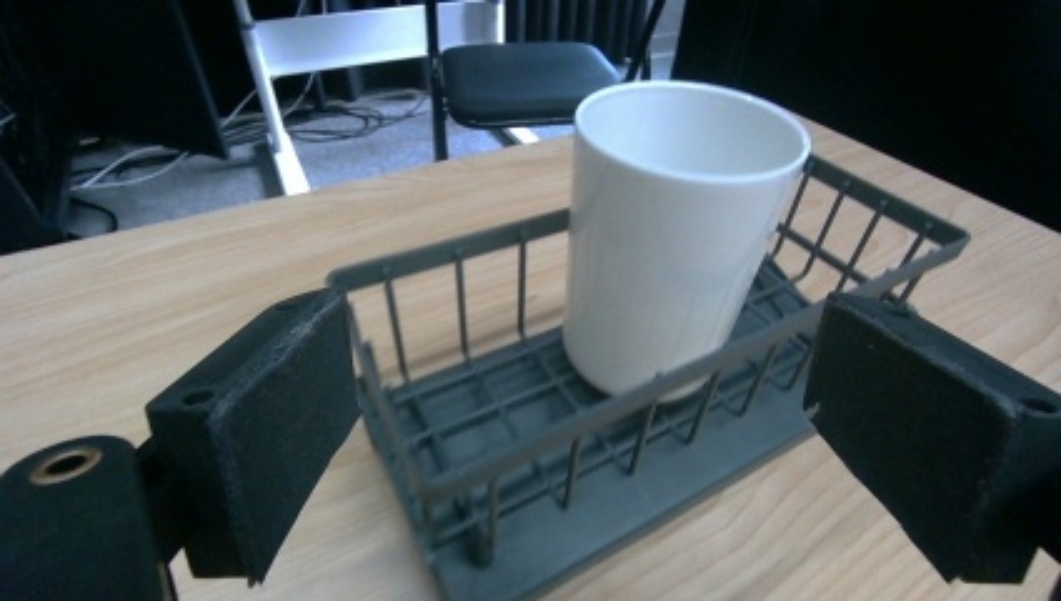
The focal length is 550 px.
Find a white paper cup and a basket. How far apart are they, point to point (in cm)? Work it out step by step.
White paper cup: at (691, 151), depth ≈ 20.2 cm
Basket: at (536, 514), depth ≈ 20.8 cm
Difference in the image plane ≈ 14.9 cm
Depth difference = 20.8 - 20.2 = 0.6 cm
Straight-line distance = sqrt(difference in the image plane^2 + depth difference^2) = sqrt(14.9^2 + 0.6^2) = 14.9 cm
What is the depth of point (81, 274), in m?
0.336
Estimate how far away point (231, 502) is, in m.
0.064
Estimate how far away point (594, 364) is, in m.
0.205
